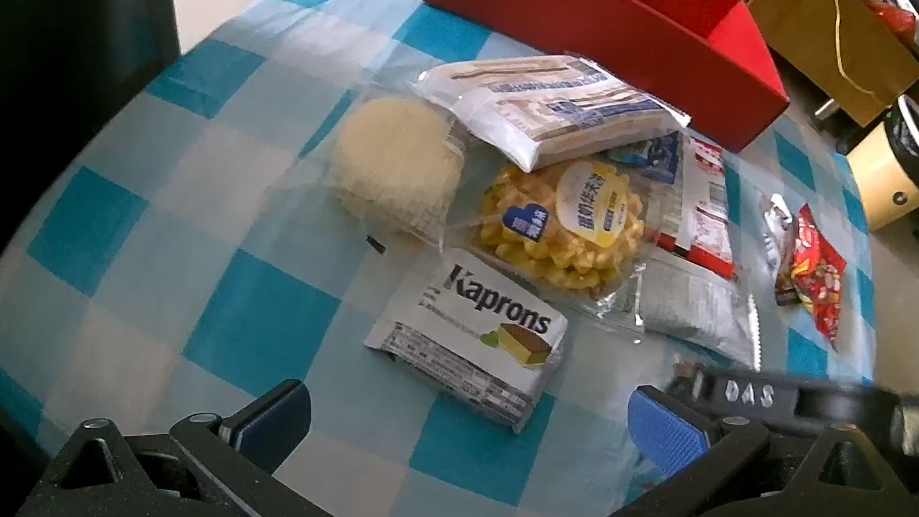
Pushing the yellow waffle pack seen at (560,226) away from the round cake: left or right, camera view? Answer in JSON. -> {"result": "right"}
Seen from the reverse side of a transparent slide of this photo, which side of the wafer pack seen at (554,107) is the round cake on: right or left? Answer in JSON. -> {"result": "right"}
